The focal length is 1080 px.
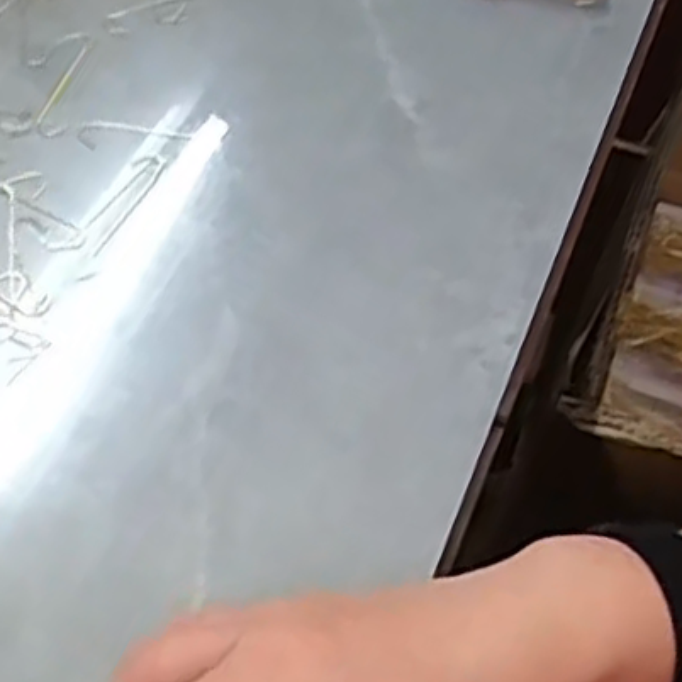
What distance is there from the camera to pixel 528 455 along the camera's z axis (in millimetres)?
490

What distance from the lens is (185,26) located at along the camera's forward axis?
50.1 centimetres

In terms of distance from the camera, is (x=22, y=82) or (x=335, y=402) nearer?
(x=335, y=402)

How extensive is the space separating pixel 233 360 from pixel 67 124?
140 millimetres

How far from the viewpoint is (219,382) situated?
0.398m

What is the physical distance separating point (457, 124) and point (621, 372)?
0.969 ft

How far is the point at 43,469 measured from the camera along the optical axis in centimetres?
37.8

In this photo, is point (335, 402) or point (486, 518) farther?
point (486, 518)

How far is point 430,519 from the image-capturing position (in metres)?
0.381

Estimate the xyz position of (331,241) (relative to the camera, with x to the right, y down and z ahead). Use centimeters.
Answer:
(-0.4, -4.0, 43.2)

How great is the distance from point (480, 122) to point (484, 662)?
0.258 meters

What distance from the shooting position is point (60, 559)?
0.361m

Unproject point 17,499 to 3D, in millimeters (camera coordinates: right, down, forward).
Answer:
(-108, 53, 371)

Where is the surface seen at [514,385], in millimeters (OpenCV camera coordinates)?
(68, 17, 420)

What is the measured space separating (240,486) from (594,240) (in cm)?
44.4

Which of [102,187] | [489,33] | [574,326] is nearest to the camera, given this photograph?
[102,187]

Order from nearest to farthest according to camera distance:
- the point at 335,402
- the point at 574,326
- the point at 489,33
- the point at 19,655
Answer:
the point at 19,655, the point at 335,402, the point at 489,33, the point at 574,326

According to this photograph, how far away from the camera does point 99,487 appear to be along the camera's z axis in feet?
1.229

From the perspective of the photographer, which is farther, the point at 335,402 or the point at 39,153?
the point at 39,153

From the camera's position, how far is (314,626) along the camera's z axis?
30.4 cm

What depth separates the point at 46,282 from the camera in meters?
0.418

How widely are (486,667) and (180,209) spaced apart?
22.7cm

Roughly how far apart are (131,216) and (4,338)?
0.231 ft
